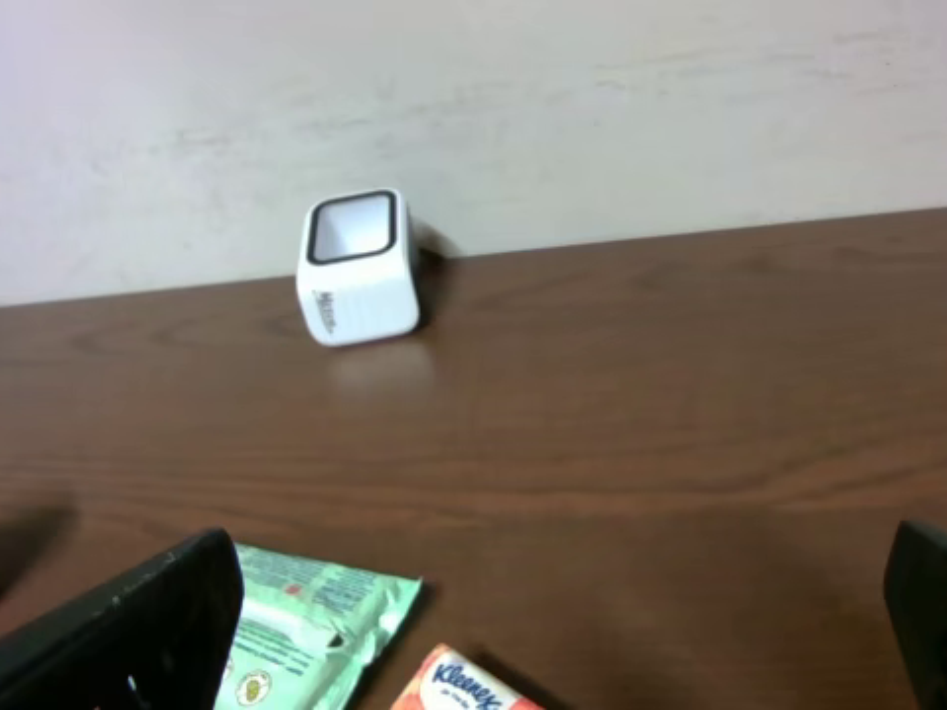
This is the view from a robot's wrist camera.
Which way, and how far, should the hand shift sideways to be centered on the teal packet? Looks like 3.8 in left.
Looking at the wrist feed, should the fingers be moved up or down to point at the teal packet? Down, in the camera frame.
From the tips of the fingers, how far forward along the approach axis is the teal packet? Close to 4.7 in.
